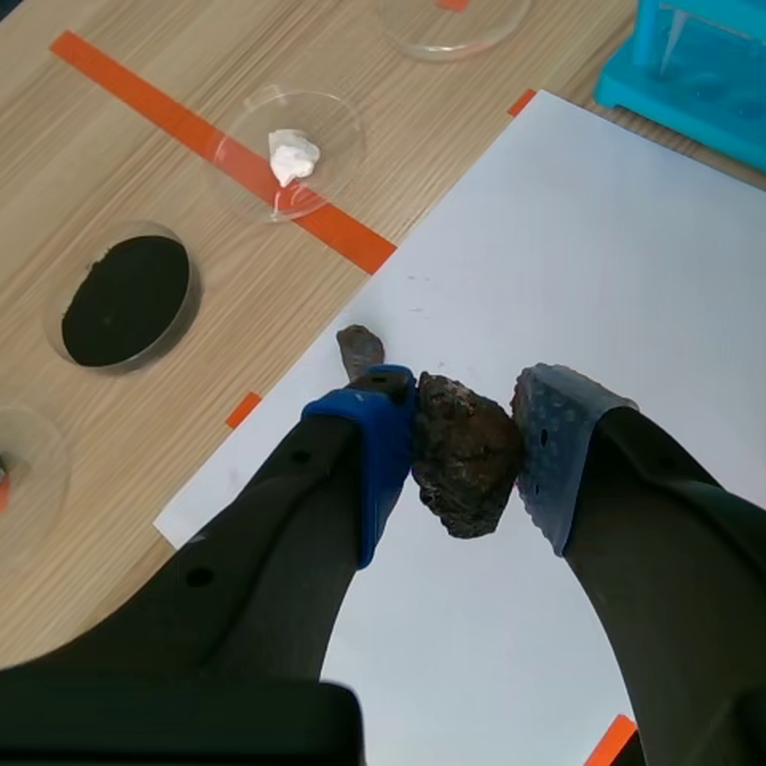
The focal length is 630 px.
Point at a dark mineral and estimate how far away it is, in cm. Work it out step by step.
Position in the image: (463, 460)
Edge pixels: (462, 538), (473, 392)
Apparent size = sqrt((473 - 462)^2 + (538 - 392)^2) = 146 px
Physical size: about 3.5 cm
Distance = focal length * physical size / apparent size = 630 * 3.5 / 146 = 15.1 cm
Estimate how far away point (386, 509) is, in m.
0.135
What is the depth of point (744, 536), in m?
0.082
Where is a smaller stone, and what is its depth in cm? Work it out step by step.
Position in the image: (359, 348)
Edge pixels: (342, 356), (381, 343)
Apparent size = sqrt((381 - 342)^2 + (356 - 343)^2) = 41 px
Physical size: about 1.9 cm
Distance = focal length * physical size / apparent size = 630 * 1.9 / 41 = 29.2 cm
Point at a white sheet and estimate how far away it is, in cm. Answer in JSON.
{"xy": [661, 257], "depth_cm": 28.5}
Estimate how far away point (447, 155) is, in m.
0.330
